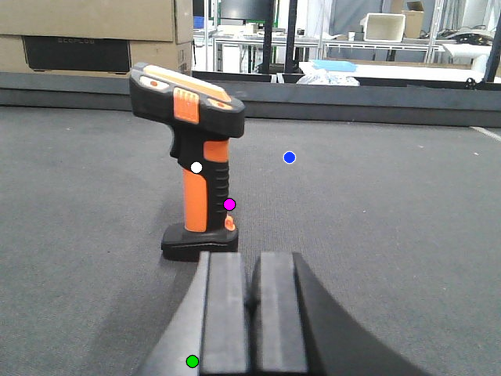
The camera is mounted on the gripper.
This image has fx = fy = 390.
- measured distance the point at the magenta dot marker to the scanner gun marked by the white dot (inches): 6.2
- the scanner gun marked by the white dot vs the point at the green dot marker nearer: point at the green dot marker
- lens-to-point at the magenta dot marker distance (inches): 20.1
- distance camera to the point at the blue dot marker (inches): 27.0
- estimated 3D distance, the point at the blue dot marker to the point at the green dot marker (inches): 24.4
